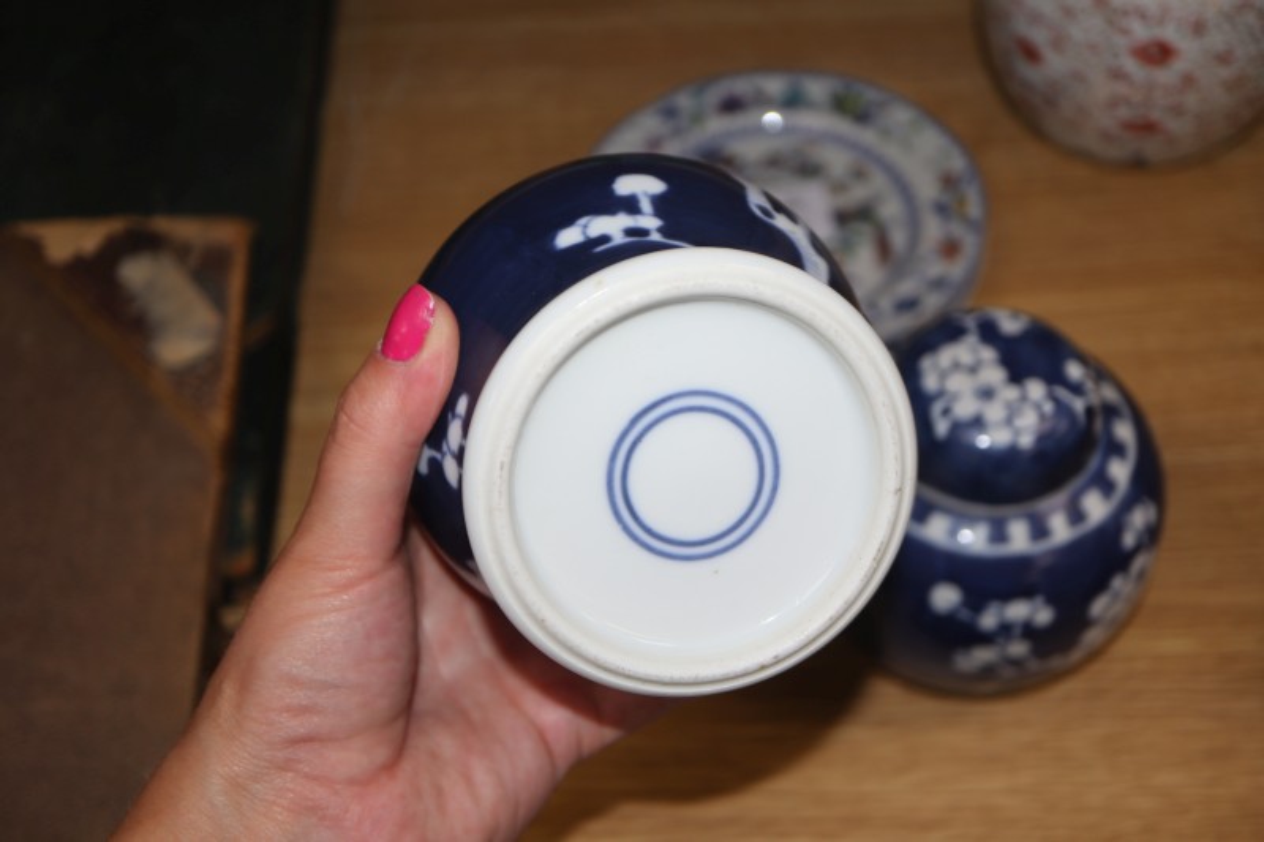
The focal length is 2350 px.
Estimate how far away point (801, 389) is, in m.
0.599
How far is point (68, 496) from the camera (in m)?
0.794
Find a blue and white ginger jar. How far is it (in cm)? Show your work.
Position in the image: (1015, 509)
Opposite edges: (996, 689), (1037, 319)
Size in pixels = √((1037 - 996)² + (689 - 319)²) = 372 px
True size ≈ 10.7 cm
Depth = focal length × true size / size in pixels = 2350 × 10.7 / 372 = 67.6 cm
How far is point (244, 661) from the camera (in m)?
0.644
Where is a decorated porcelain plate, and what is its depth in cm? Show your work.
Position in the image: (841, 177)
Opposite edges: (680, 89), (977, 259)
Size in pixels = √((977 - 680)² + (259 - 89)²) = 342 px
True size ≈ 12.1 cm
Depth = focal length × true size / size in pixels = 2350 × 12.1 / 342 = 83.1 cm
